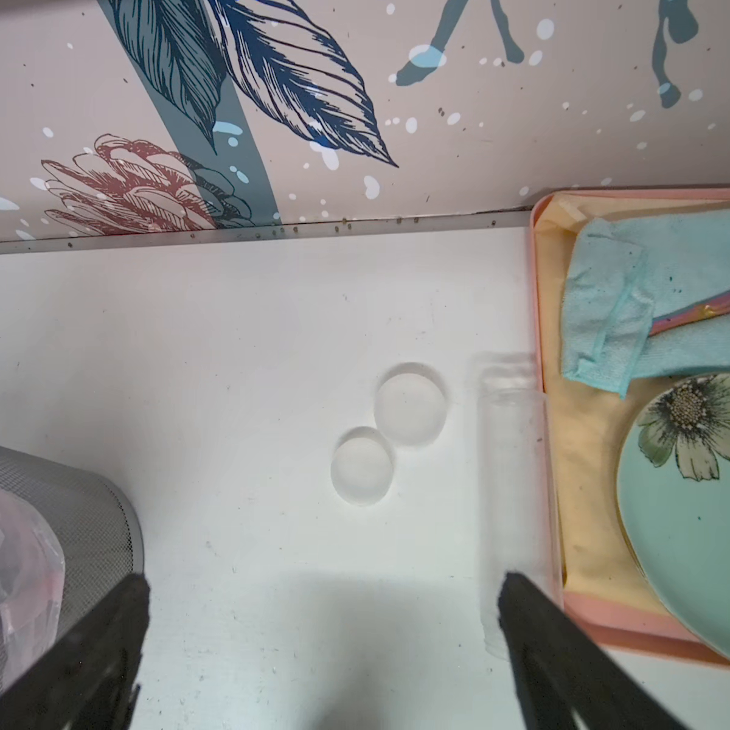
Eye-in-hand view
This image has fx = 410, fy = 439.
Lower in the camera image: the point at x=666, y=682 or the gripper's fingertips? the point at x=666, y=682
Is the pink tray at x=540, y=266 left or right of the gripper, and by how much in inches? 8.5 right
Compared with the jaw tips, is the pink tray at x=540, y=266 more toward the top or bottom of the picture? top
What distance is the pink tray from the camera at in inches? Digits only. 16.0
